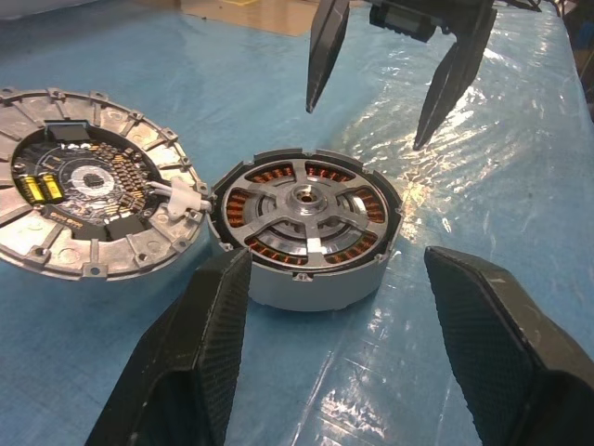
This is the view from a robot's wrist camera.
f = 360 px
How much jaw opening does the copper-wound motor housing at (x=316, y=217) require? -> around 8.7cm
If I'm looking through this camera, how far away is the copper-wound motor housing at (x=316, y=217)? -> around 17.4cm
